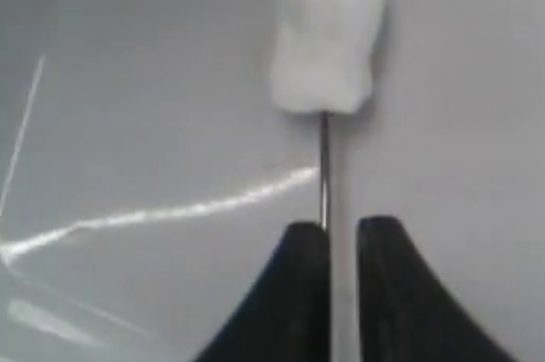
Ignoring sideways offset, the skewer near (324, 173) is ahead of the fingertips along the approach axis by 5 centimeters.
